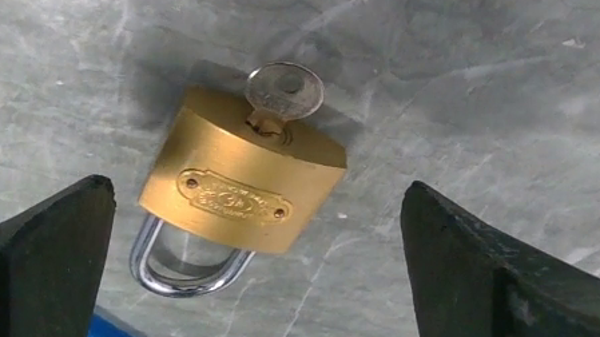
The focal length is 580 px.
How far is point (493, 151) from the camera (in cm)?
17.0
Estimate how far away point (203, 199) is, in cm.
15.9
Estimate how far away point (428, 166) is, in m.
0.173
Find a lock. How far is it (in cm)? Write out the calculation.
Pixel: (246, 173)
Opposite edges: (161, 149), (312, 218)
Apparent size = √((312 - 161)² + (218 - 149)²) = 166 px
True size ≈ 4.7 cm
Depth = focal length × true size / apparent size = 580 × 4.7 / 166 = 16.4 cm
